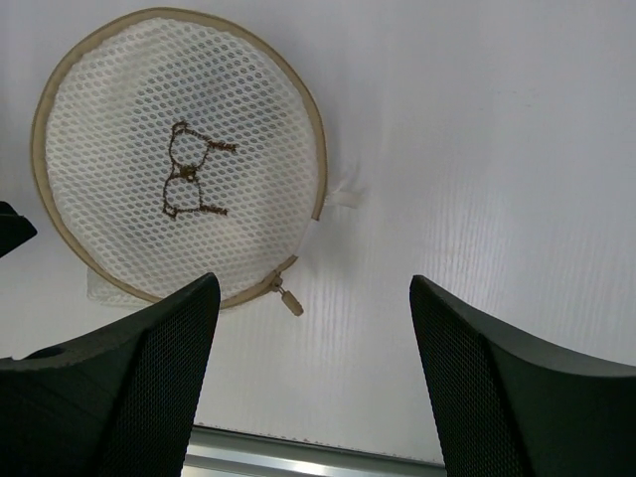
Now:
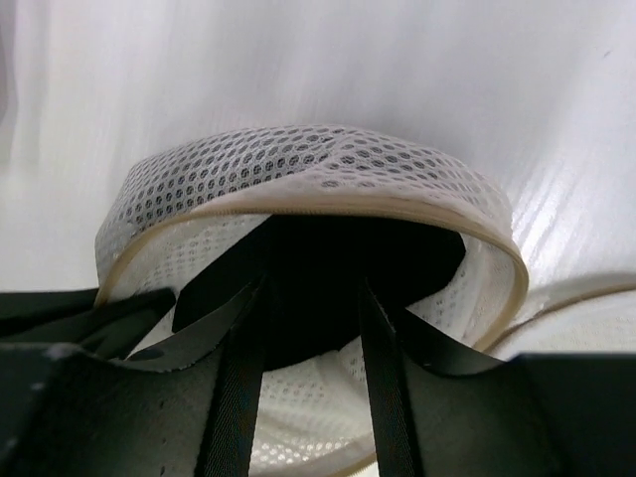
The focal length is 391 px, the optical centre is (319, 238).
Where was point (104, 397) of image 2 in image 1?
on the gripper
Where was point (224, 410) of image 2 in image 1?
on the gripper
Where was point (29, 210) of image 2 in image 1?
out of view
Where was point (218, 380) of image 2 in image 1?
on the gripper
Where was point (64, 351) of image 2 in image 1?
on the gripper
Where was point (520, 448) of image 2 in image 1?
on the gripper
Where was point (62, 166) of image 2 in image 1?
out of view
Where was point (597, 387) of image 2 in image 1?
on the gripper
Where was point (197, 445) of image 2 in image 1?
on the gripper
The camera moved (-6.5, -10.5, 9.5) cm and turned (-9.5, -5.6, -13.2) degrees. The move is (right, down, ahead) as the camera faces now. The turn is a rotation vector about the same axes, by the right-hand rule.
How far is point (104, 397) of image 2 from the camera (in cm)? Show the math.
Match in image 1: it moves with the camera, so can't triangulate
Depth ≈ 4.1 cm
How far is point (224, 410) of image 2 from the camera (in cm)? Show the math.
Match in image 1: it moves with the camera, so can't triangulate
Depth ≈ 7.7 cm
